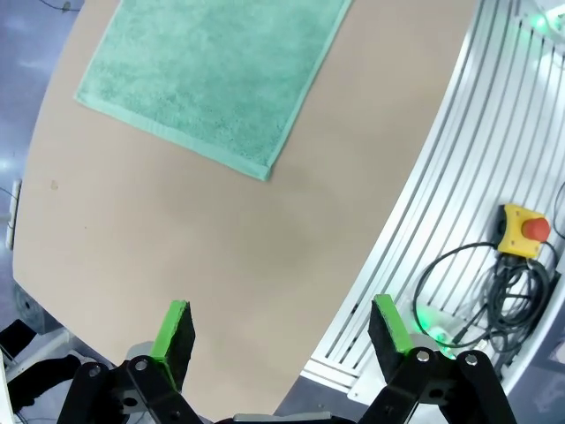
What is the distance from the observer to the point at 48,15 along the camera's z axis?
1.337 m

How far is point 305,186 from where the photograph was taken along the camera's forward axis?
387mm

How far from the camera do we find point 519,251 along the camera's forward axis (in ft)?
1.380

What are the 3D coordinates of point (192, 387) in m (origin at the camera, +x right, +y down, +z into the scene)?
(-0.145, 0.278, 0.461)

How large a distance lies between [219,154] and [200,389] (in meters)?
0.370

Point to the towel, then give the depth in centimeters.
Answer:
(212,71), 38.3 centimeters

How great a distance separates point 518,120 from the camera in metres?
0.445

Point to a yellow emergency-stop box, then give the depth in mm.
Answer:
(530,230), 395 mm

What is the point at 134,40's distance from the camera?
393mm

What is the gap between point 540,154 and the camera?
445mm

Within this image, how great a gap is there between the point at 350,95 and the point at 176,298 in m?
0.362

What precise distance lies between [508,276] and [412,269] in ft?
0.603

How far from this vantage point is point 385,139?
363 mm

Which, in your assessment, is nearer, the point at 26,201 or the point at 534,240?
the point at 534,240

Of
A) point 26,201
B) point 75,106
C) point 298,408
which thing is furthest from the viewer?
point 298,408

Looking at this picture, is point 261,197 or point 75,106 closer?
point 261,197

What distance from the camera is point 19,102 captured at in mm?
1448

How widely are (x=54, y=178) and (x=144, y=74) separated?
24.4 cm

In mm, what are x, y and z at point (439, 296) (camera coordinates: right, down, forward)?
(282, 141, 514)
